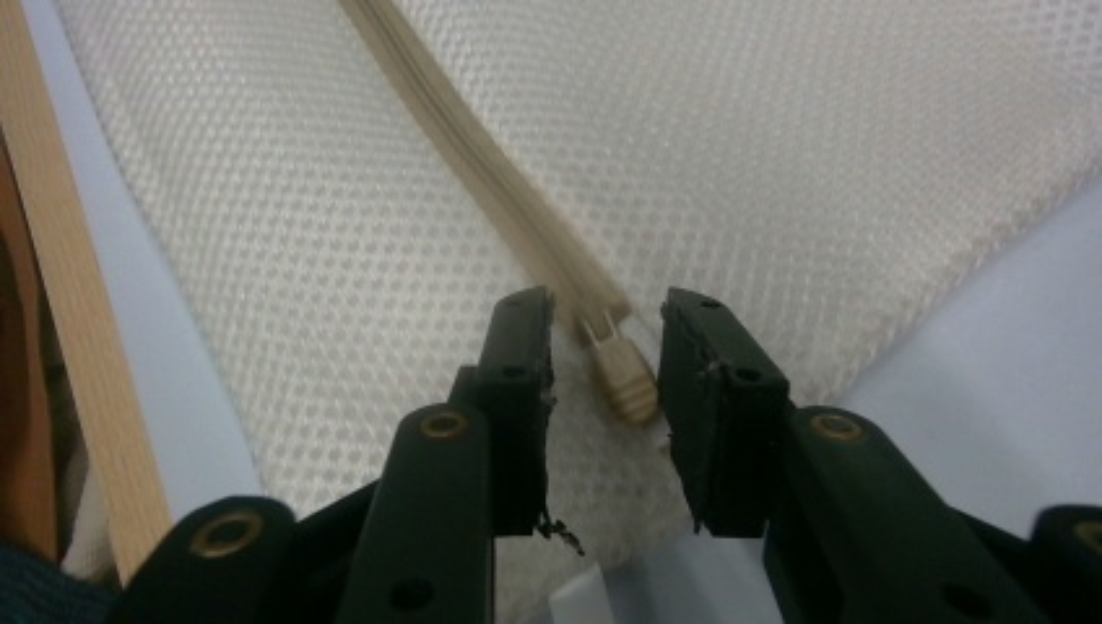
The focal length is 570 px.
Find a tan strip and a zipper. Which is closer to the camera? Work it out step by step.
Tan strip: pixel (123, 464), depth ≈ 13.7 cm
Zipper: pixel (560, 266), depth ≈ 11.3 cm
Compare the depths: 11.3 < 13.7
Answer: zipper
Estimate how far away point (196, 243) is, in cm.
13.7
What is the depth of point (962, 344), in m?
0.133
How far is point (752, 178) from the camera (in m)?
0.137
